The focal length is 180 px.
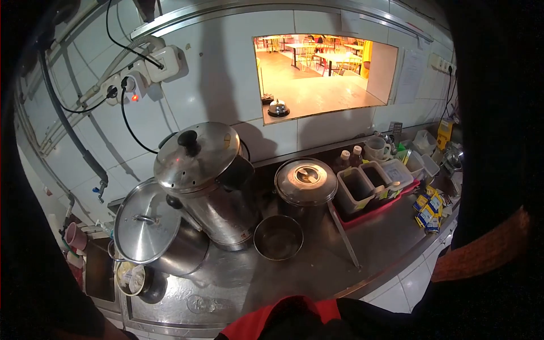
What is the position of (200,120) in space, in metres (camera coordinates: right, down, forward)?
(-0.213, -0.160, 0.505)

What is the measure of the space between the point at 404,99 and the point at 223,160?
2.949 ft

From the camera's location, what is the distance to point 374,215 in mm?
619

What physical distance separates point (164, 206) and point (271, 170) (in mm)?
471

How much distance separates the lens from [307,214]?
1.982ft

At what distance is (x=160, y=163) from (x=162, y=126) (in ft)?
0.534

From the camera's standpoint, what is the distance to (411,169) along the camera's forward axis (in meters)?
0.694

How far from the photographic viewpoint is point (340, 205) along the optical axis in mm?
631

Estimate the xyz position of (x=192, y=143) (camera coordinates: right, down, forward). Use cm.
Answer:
(-16.1, -5.7, 34.4)

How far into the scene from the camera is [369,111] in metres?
0.654

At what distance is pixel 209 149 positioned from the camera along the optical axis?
469 millimetres

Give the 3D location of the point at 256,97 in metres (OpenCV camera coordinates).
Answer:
(-0.036, -0.224, 0.500)

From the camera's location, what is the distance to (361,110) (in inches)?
25.19

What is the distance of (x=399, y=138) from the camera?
2.379 ft

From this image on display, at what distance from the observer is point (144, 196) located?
0.495 metres
